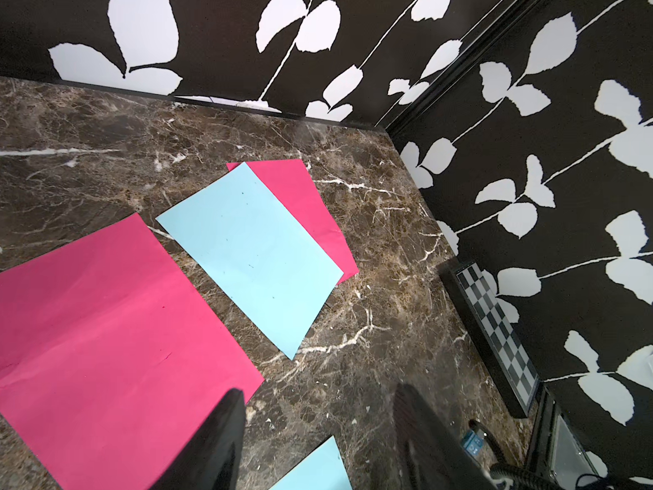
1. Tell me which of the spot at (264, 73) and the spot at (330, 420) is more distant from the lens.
the spot at (264, 73)
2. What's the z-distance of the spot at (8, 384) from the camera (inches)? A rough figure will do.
7 inches
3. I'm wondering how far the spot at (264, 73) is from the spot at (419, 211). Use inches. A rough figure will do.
18 inches
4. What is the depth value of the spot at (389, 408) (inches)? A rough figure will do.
15 inches
